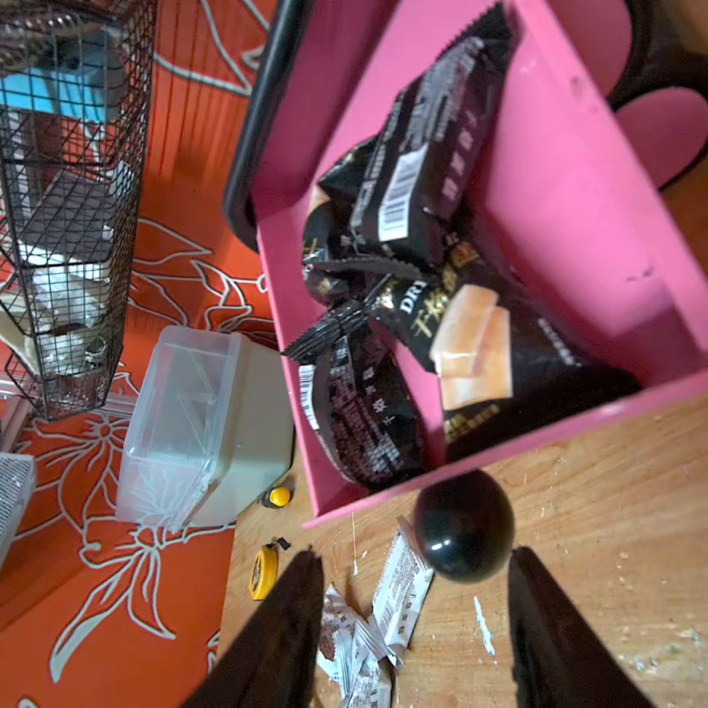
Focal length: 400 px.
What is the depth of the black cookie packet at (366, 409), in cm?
15.6
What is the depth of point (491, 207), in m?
0.12
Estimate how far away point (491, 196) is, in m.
0.12
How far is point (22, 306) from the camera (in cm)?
41.2
